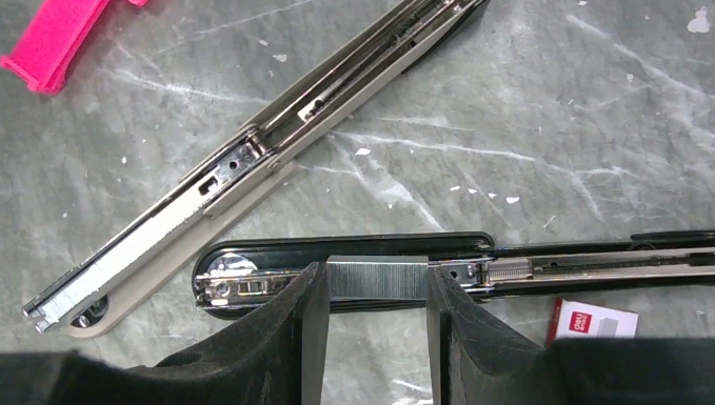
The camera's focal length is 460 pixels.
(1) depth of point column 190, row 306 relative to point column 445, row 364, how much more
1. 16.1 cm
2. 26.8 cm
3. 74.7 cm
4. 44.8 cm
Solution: 1
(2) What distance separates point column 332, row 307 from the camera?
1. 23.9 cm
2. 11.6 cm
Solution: 1
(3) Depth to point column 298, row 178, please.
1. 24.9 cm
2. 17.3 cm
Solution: 1
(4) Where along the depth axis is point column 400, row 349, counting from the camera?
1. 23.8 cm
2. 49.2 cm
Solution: 1
